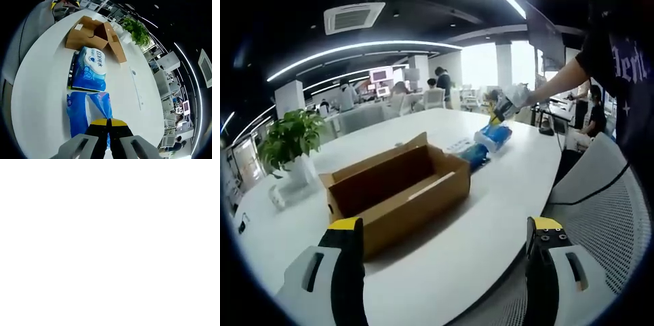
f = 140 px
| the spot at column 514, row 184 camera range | 35 cm |
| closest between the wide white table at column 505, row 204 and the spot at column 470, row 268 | the spot at column 470, row 268 |
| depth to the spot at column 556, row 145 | 53 cm |
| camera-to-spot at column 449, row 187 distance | 27 cm |
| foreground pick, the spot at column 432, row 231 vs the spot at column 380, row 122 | the spot at column 432, row 231 |
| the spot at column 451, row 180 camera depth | 27 cm |
